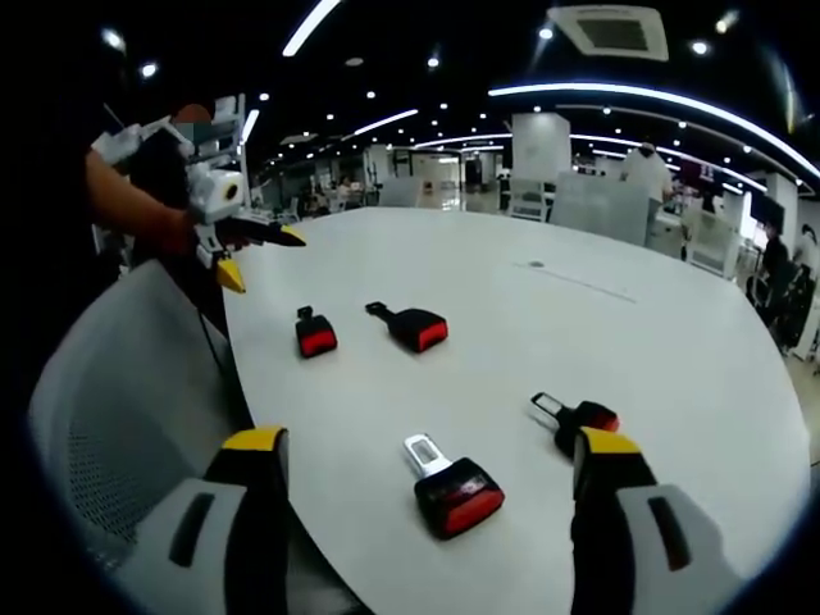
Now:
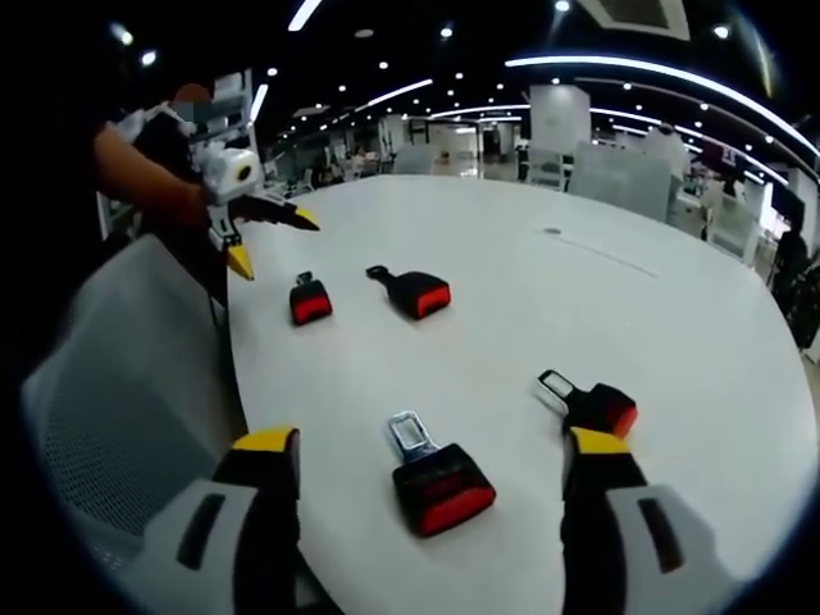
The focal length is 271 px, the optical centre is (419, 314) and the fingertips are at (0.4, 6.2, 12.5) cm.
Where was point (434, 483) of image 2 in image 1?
[451, 492]
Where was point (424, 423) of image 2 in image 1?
[435, 443]
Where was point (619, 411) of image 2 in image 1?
[603, 423]
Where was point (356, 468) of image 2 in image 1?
[377, 485]
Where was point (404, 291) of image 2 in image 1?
[404, 326]
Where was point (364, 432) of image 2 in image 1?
[381, 453]
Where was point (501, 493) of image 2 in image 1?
[507, 498]
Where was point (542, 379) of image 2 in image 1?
[534, 401]
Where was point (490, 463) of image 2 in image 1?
[496, 472]
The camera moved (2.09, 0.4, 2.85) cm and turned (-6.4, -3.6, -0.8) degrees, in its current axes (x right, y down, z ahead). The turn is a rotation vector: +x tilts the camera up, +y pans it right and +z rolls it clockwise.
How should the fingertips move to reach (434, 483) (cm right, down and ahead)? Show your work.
In image 1: (451, 492)
Lens distortion: too large to triangulate
Depth by eye ~ 12.7 cm
Right of the camera ~ 0.9 cm
Down from the camera ~ 9.2 cm
From the fingertips = (right, down, depth) - fingertips = (0.9, 9.2, 12.7) - (0.4, 6.2, 12.5) = (0.5, 3.0, 0.2) cm
Between the fingers? no
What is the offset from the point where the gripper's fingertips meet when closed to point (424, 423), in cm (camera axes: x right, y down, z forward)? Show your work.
In image 1: (435, 443)
Lens distortion: small
Corrected for the turn = (435, 443) rotated by (6.4, 3.6, 0.8) degrees = (450, 408)
Disparity in x = 450 - 424 = 26 px
Pixels from centre = 450 - 419 = 31 px
Depth = (focal length * move right - pixels from centre * move ahead) / disparity = (271 * 2.09 - 31 * 2.85) / 26 = (566.39 - 88.35) / 26 = 478.04 / 26 = 18.4 cm
Right of the camera ~ 0.4 cm
Down from the camera ~ 7.9 cm
From the fingertips = (right, down, depth) - fingertips = (0.4, 7.9, 18.4) - (0.4, 6.2, 12.5) = (0.0, 1.7, 5.9) cm
Between the fingers? no
